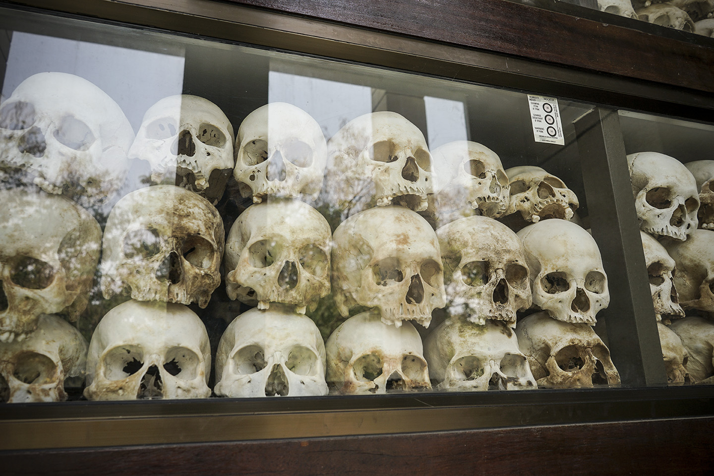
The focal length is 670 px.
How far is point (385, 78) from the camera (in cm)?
82.8
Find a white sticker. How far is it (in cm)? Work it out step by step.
Pixel: (545, 120)
Edge pixels: (538, 95), (554, 143)
Size in pixels = √((554 - 538)² + (143 - 95)²) = 51 px
True size ≈ 6.7 cm
Distance from the camera = focal length · true size / size in pixels = 670 · 6.7 / 51 = 88.0 cm
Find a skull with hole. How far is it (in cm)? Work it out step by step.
Pixel: (148, 353)
Edge pixels: (87, 359), (210, 347)
Size in pixels = √((210 - 87)² + (359 - 347)²) = 124 px
True size ≈ 12.8 cm
Distance from the camera = focal length · true size / size in pixels = 670 · 12.8 / 124 = 69.2 cm
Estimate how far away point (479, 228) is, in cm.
85.2
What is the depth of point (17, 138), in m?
0.680
